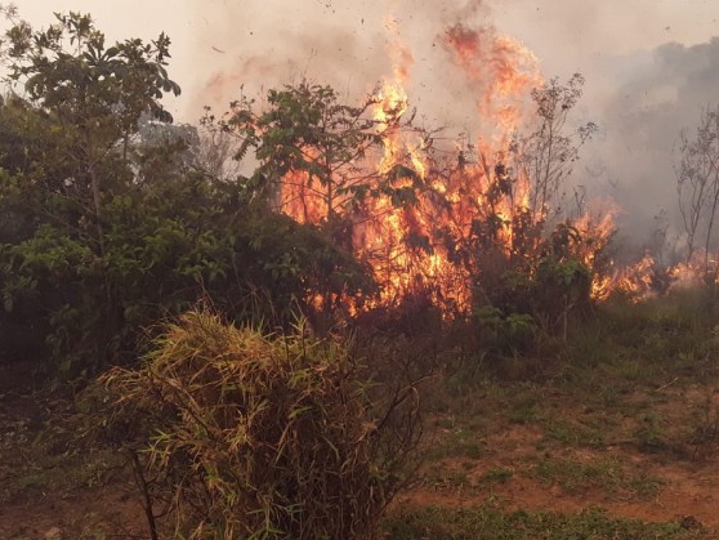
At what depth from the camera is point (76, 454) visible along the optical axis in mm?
6290

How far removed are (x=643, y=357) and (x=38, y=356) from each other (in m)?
7.58

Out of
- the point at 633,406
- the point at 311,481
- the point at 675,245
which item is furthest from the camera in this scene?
the point at 675,245

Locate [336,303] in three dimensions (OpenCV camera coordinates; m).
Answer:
(-0.28, 0.43, 8.53)

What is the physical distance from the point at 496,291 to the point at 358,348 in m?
3.81

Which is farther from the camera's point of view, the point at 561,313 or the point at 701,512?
the point at 561,313

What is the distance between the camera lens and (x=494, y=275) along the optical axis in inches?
351

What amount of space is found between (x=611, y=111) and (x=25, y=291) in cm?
2231

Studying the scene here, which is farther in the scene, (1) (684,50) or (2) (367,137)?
(1) (684,50)

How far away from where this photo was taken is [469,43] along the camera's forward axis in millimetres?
11851

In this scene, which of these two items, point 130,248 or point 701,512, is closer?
point 701,512

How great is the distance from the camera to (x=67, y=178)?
25.9ft

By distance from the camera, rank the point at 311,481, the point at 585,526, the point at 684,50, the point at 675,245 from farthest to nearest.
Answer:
the point at 684,50 > the point at 675,245 > the point at 585,526 > the point at 311,481

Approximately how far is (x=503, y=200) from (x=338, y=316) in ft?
12.0

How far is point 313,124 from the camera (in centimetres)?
904

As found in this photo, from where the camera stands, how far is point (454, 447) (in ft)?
20.0

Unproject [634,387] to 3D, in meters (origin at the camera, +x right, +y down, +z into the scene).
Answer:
(3.16, 1.34, 7.39)

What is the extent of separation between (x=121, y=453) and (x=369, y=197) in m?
4.98

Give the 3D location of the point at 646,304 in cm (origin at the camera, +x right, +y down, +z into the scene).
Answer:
(429, 52, 962)

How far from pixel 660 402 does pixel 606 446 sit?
4.34 ft

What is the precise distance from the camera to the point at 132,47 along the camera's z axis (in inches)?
330

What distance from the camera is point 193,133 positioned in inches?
542

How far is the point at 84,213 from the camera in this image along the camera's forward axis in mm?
7813
